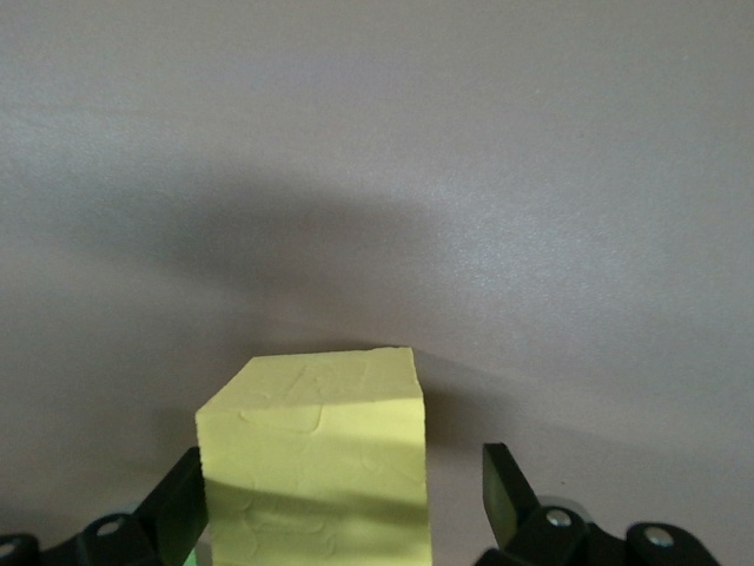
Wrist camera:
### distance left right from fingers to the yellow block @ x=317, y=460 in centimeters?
left 0.6

